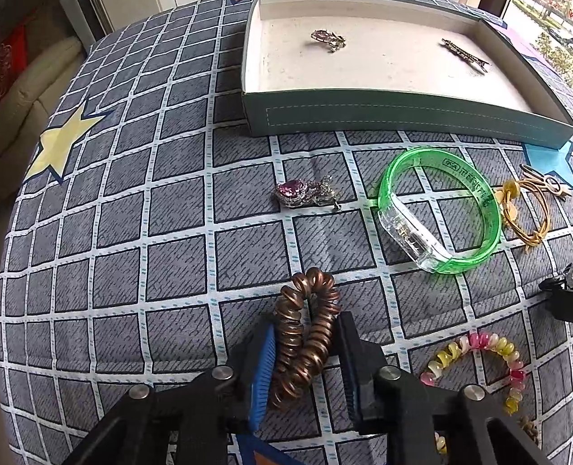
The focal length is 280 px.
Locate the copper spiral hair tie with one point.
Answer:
[306,328]

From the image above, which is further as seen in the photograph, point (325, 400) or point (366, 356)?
point (325, 400)

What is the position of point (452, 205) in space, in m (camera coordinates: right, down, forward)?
(0.100, -0.018, 0.146)

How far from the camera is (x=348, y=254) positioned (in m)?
0.139

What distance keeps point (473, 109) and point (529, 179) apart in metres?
0.072

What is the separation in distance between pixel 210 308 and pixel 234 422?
74 millimetres

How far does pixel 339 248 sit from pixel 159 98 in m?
0.202

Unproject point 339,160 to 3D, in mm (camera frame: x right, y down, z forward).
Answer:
(31, -44, 162)

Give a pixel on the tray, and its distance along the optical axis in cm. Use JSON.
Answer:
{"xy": [394, 117], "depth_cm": 15.9}

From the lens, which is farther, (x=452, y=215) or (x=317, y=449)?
(x=452, y=215)

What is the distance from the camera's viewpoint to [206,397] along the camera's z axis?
67mm

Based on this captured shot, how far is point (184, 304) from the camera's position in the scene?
0.133 meters

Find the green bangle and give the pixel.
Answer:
(439,216)

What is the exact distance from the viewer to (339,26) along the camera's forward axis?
236 mm

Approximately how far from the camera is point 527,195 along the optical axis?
5.76 inches

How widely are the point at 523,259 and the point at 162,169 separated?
0.242 m

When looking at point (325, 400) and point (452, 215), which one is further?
point (452, 215)

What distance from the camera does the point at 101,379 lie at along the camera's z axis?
0.387 ft

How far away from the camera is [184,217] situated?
0.508 ft

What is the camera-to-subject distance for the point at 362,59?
20.4cm
